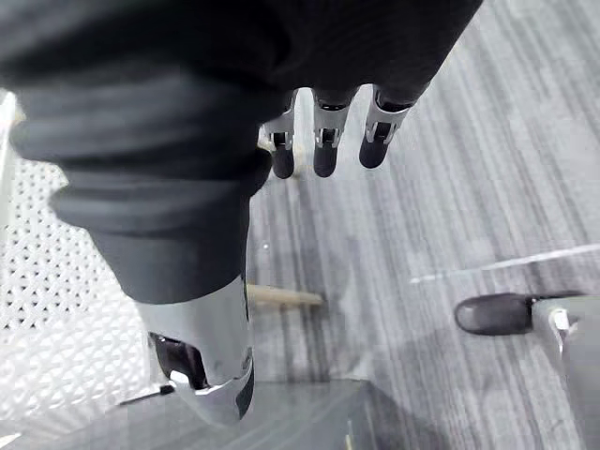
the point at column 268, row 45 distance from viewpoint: 50 mm
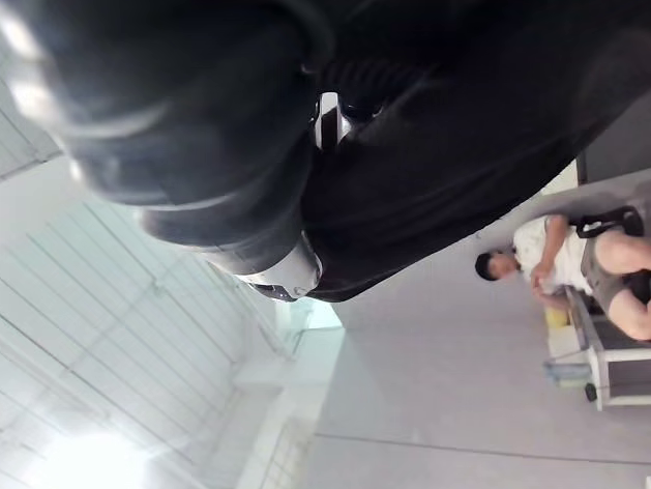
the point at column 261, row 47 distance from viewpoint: 120 mm
